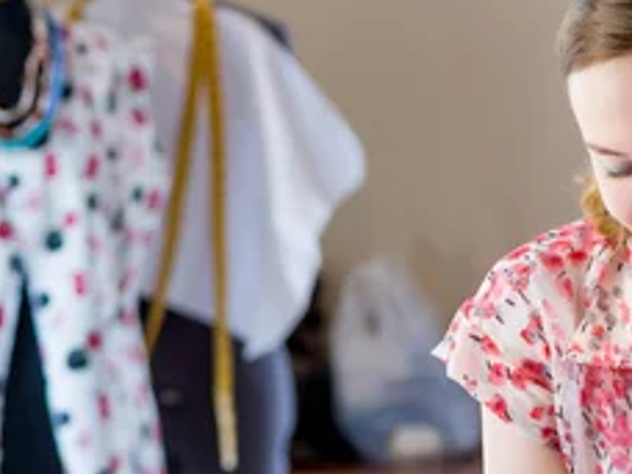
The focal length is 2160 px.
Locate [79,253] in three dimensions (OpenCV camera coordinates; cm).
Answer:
(-37, 3, 342)

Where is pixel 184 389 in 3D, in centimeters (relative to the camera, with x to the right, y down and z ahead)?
(-23, 26, 371)

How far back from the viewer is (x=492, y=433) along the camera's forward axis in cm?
176

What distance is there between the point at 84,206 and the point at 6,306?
20 centimetres

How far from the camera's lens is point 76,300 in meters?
3.42

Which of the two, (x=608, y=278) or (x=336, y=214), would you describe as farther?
(x=336, y=214)

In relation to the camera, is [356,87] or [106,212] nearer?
[106,212]

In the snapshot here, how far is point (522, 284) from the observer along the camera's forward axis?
178 centimetres

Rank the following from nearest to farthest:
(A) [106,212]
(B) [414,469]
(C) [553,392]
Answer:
(C) [553,392], (A) [106,212], (B) [414,469]

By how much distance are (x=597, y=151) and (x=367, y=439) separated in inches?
113

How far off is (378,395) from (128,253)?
3.38ft

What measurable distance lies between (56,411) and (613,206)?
1.92m

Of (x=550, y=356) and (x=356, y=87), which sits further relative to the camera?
(x=356, y=87)

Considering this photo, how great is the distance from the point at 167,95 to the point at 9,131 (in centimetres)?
37

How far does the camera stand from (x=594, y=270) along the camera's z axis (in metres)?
1.79

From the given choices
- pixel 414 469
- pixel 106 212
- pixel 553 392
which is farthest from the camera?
pixel 414 469

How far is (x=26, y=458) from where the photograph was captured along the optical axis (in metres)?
3.48

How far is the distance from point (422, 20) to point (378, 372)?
95 cm

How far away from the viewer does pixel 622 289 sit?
5.83 ft

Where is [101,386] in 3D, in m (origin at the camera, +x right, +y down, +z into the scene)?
(-0.34, 0.24, 3.42)

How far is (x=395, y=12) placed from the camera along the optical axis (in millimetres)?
4967

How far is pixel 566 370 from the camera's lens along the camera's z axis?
1.75m

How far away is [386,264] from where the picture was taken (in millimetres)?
4613
